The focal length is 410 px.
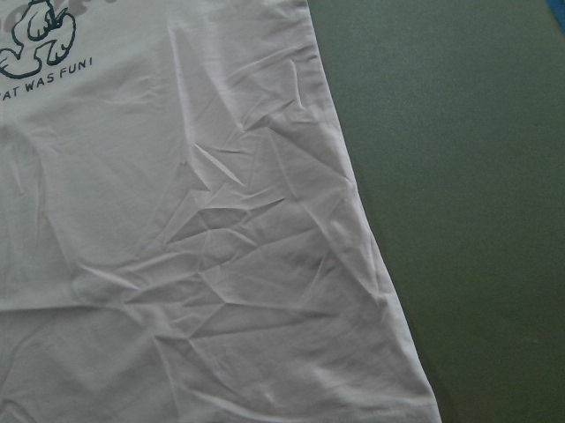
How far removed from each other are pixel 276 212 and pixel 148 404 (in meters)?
0.142

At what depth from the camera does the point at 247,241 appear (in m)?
0.267

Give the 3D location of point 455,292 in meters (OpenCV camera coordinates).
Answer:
(0.096, 0.046, 0.229)

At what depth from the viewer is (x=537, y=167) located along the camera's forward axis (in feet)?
0.787

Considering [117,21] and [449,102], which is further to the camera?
[117,21]

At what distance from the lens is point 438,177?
0.826ft

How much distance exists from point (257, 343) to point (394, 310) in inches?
3.27

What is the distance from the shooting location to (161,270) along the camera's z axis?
0.901 feet

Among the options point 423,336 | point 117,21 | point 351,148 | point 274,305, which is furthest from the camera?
point 117,21

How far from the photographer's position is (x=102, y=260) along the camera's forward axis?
0.287m

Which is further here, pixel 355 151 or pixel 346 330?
pixel 355 151

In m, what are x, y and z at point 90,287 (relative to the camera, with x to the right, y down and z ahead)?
(-0.134, 0.054, 0.282)

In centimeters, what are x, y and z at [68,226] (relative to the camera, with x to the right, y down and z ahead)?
(-16.0, 1.2, 30.3)

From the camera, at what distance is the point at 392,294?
23.6 cm

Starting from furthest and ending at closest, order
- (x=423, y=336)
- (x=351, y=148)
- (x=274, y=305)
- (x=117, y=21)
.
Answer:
(x=117, y=21)
(x=351, y=148)
(x=274, y=305)
(x=423, y=336)

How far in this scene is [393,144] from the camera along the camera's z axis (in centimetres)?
26.5

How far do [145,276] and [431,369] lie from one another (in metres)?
0.187

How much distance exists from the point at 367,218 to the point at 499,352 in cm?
10.1

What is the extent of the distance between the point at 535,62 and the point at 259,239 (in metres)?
0.210

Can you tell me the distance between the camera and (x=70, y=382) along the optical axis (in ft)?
0.866

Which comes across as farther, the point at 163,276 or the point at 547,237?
the point at 163,276

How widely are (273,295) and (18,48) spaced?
0.341 m

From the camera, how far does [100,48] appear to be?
1.156 feet
